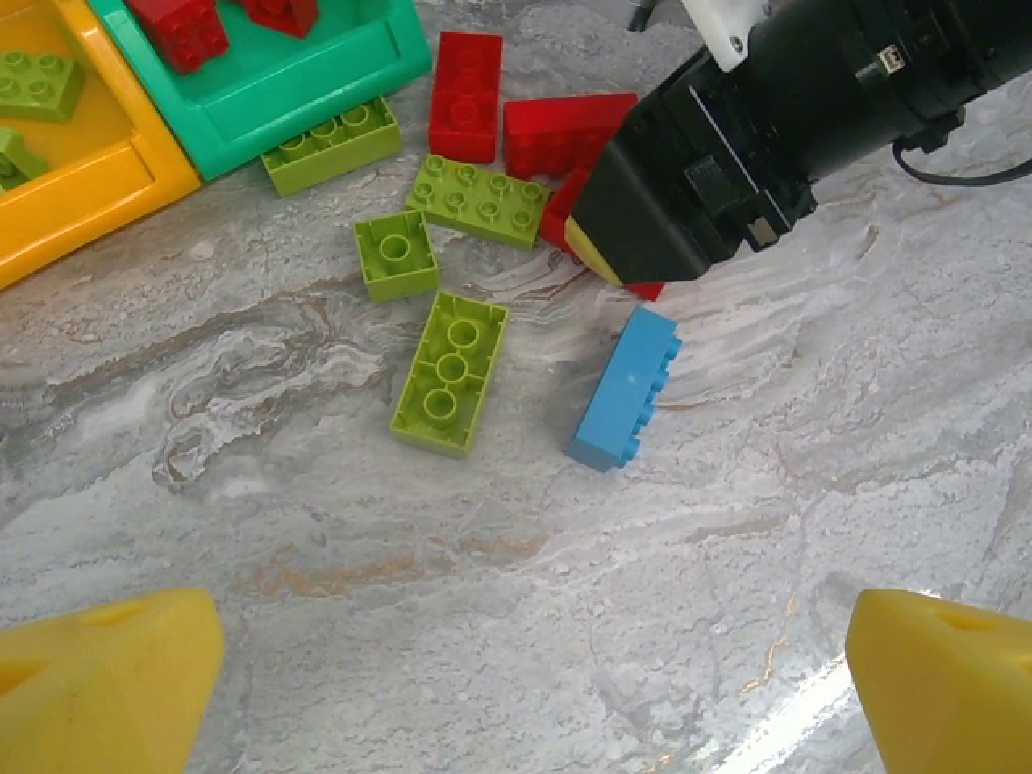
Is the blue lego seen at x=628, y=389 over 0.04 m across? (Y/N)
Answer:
N
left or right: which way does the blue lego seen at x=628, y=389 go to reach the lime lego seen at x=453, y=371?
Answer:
left
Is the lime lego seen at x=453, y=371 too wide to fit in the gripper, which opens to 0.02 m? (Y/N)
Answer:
Y
